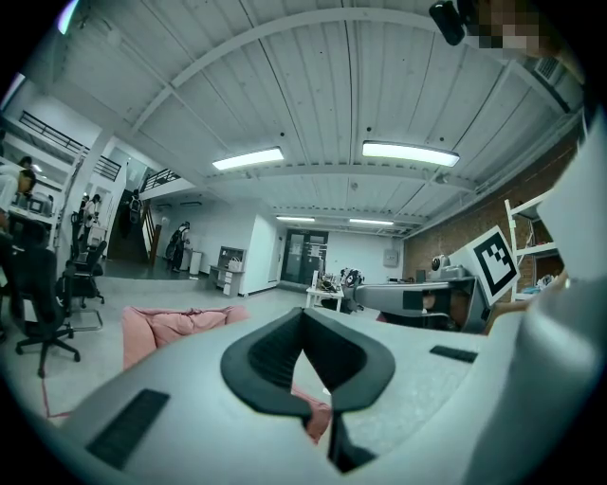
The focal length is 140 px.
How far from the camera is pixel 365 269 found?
478.8 centimetres

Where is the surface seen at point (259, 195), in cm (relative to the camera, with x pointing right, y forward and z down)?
(-117.8, 386.3, -125.1)

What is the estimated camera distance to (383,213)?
12.678 ft

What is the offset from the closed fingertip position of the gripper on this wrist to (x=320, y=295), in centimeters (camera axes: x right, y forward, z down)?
(29.5, 208.4, 83.6)

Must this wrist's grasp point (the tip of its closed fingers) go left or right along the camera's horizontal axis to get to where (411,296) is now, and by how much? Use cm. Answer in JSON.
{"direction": "right", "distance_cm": 9.6}

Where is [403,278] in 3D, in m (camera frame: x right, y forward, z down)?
(3.615, 4.342, 1.358)

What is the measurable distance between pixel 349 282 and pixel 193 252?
4348mm

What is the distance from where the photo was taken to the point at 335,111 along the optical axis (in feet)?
4.31

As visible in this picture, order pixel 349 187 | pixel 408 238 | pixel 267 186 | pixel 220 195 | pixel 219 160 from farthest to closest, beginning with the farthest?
pixel 408 238
pixel 220 195
pixel 267 186
pixel 349 187
pixel 219 160

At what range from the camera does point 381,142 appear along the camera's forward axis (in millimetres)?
1273

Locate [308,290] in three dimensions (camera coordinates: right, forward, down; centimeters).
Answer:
(12.5, 229.5, 84.3)

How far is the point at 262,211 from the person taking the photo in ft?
13.89

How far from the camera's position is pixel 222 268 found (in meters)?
3.49

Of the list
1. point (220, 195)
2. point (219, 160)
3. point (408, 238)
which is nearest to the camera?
point (219, 160)

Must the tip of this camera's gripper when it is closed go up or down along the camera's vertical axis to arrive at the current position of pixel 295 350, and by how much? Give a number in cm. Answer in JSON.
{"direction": "down", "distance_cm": 2.8}

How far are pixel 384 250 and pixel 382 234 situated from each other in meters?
0.60

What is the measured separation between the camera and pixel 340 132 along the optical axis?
63.04 inches

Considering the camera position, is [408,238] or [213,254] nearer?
[213,254]

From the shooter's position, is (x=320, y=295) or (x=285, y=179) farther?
(x=285, y=179)

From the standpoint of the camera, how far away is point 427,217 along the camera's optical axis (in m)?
3.48

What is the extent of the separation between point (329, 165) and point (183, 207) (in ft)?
17.53

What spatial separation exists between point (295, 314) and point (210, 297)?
3.83 m

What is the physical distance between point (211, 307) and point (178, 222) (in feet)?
12.64

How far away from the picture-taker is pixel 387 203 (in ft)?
10.63

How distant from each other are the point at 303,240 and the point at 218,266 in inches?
119.76

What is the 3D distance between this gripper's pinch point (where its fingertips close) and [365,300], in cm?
6.5

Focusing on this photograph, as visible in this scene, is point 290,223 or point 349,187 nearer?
point 349,187
